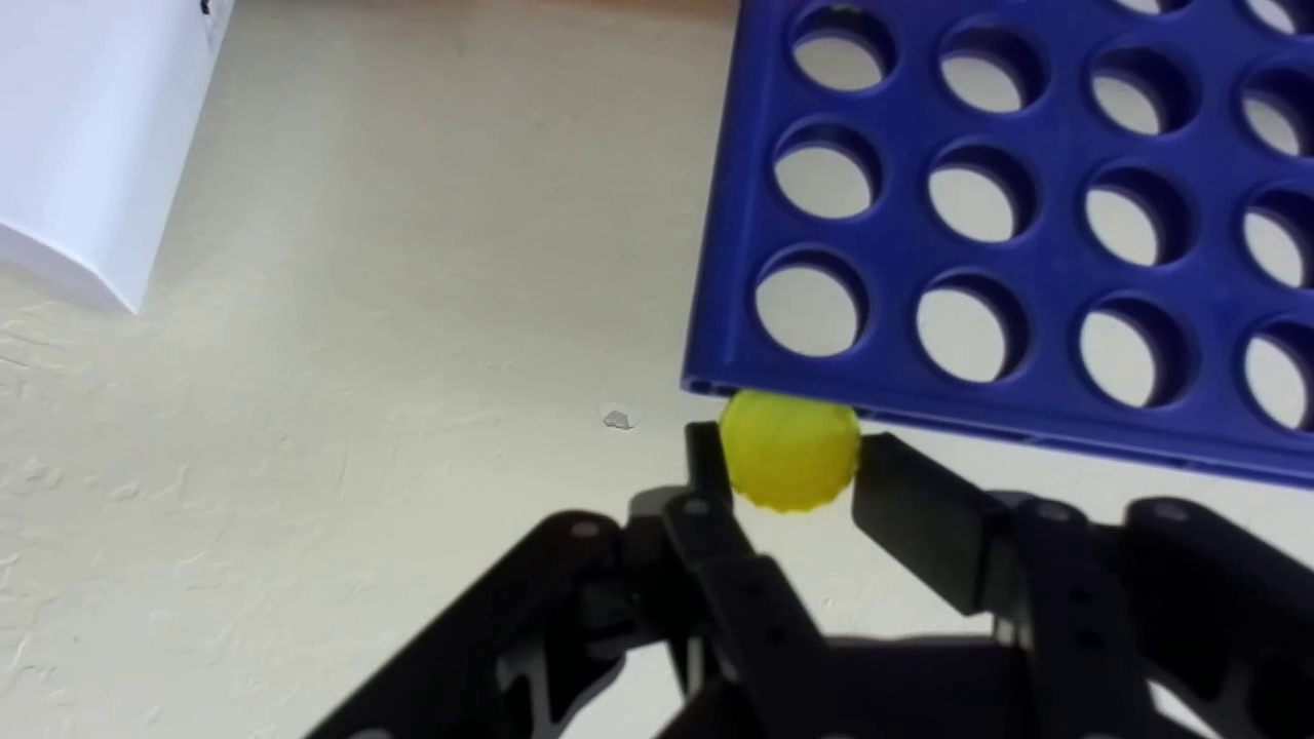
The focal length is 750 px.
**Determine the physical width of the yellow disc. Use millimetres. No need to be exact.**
Approximately 29 mm

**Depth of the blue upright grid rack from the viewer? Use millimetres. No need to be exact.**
Approximately 167 mm

